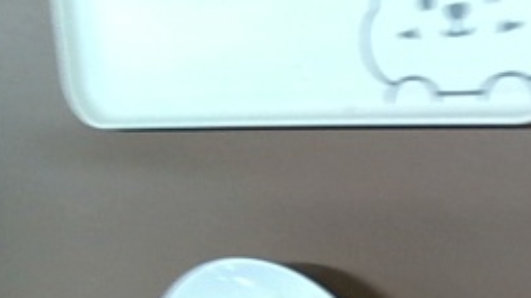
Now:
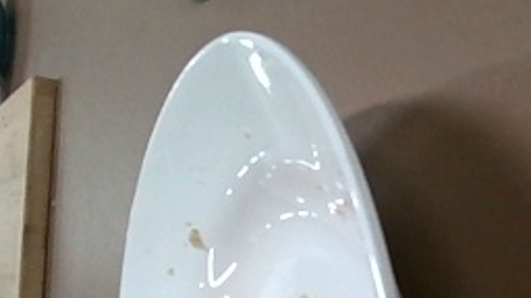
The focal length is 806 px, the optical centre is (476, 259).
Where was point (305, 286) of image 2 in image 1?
out of view
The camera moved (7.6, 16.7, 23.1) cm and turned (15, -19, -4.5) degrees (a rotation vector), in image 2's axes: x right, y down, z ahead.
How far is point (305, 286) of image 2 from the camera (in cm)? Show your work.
In image 1: out of view, so can't triangulate
Depth by eye: about 23.7 cm
